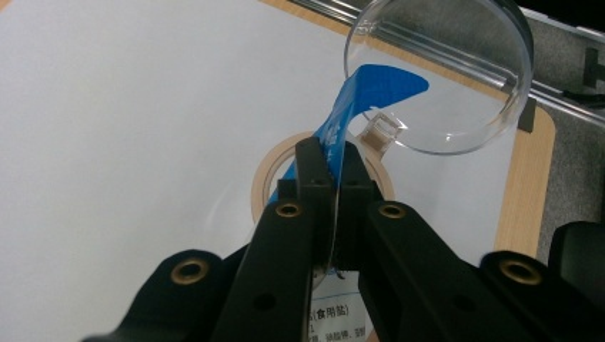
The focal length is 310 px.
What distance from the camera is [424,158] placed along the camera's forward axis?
0.948ft

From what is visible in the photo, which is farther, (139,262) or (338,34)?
(338,34)

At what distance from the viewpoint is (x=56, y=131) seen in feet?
0.86

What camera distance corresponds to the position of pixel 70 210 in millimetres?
243

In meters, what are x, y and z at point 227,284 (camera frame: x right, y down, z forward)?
(-0.015, 0.023, 0.062)

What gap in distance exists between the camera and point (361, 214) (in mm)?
86

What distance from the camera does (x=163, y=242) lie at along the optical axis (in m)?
0.24

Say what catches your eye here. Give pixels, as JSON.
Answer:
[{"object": "clear bowl", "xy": [438, 79]}]

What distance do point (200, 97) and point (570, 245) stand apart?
15.30 inches

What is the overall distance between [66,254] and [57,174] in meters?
0.07

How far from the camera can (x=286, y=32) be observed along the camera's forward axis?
0.32 meters

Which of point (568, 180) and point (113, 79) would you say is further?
point (568, 180)

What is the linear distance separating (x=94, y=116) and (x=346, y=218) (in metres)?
0.27

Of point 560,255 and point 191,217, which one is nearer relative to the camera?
point 191,217

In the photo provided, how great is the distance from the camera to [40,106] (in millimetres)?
268

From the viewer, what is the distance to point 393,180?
0.912 feet

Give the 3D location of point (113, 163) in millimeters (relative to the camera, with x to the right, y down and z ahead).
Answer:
(-158, -7, 258)

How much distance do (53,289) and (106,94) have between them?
16.5 centimetres
